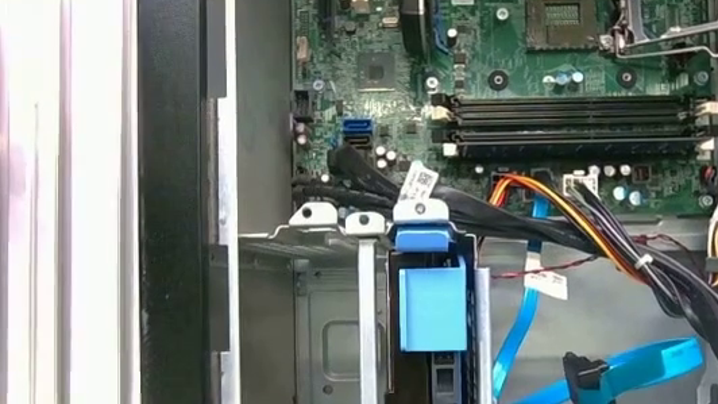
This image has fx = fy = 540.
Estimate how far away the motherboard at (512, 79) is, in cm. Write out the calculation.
True size ≈ 24.2 cm
Opposite edges: (294, 79), (711, 79)
Apparent size = 711 - 294 = 417 px
Distance from the camera = focal length · true size / apparent size = 540 · 24.2 / 417 = 31.3 cm
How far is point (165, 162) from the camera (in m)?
0.154
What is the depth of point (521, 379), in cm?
32.6
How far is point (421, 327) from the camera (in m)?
0.169
